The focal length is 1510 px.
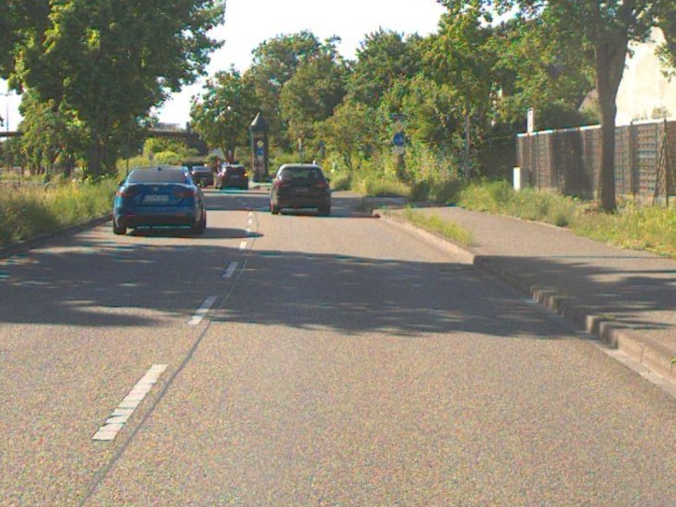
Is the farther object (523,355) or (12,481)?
(523,355)

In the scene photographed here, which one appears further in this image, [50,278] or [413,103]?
[413,103]

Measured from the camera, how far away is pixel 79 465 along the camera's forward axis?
780 centimetres

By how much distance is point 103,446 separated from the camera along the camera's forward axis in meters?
8.23

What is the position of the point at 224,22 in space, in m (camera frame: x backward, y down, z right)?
(-72.65, -10.65, -5.51)

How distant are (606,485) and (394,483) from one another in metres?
1.03

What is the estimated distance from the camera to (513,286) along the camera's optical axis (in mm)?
19246

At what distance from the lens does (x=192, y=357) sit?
12.0 metres

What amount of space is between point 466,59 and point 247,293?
32.5m

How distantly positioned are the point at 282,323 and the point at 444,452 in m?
6.60

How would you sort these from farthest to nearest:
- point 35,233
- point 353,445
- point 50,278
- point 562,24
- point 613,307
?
1. point 562,24
2. point 35,233
3. point 50,278
4. point 613,307
5. point 353,445

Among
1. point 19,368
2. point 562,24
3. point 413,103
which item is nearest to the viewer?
point 19,368

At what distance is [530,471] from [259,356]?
189 inches

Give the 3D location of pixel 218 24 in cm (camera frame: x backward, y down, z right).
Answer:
(-7264, -1054, -578)

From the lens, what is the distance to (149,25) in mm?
57955

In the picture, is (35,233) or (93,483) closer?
(93,483)

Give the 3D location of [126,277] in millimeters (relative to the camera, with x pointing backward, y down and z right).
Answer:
(-20619, 309, -2865)

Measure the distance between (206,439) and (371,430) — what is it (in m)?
0.97

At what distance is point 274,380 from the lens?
10.9 metres

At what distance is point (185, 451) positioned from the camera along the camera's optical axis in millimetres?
8301

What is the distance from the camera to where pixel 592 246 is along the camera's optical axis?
78.0 ft

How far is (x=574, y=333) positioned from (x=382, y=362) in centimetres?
286

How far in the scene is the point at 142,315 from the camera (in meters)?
15.4
